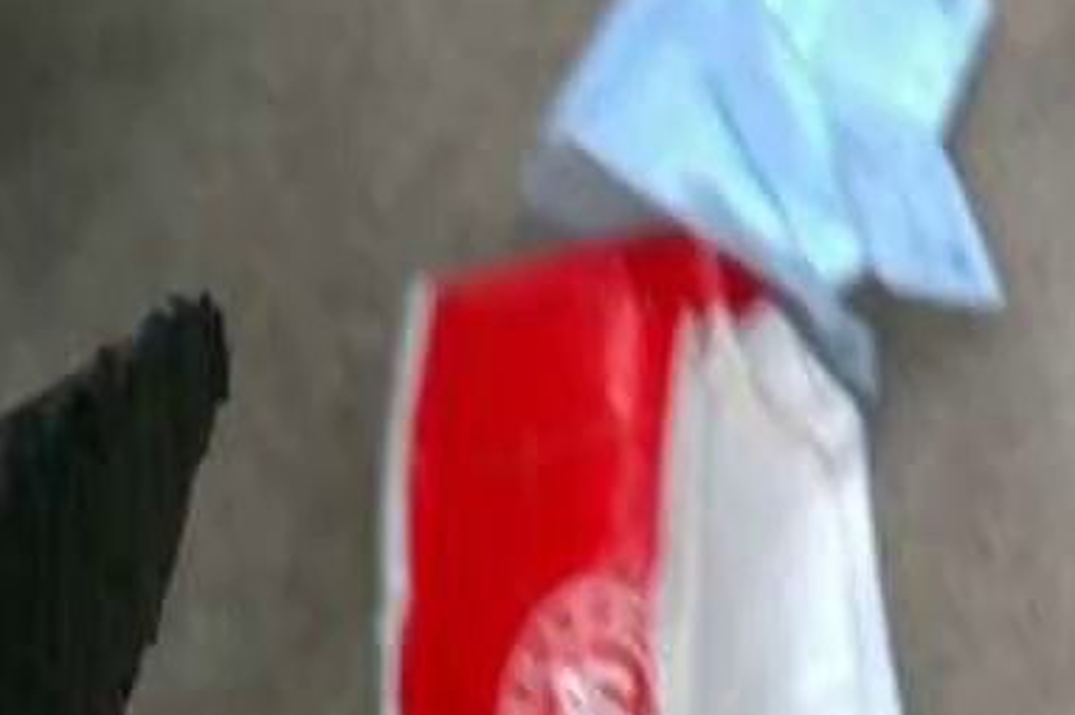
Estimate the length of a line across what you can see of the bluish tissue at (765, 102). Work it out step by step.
Actual size ≈ 9.5 cm
Edges: (603, 11), (978, 222)
Size in the image = sqrt((978 - 603)^2 + (222 - 11)^2) = 430 px
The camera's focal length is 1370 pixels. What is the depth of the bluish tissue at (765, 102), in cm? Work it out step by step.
Depth = focal length * actual size / size in the image = 1370 * 9.5 / 430 = 30.3 cm
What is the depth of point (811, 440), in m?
0.27
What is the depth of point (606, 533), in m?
0.27
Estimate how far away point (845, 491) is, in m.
0.28
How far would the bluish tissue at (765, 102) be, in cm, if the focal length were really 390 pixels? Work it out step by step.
Depth = focal length * actual size / size in the image = 390 * 9.5 / 430 = 8.6 cm
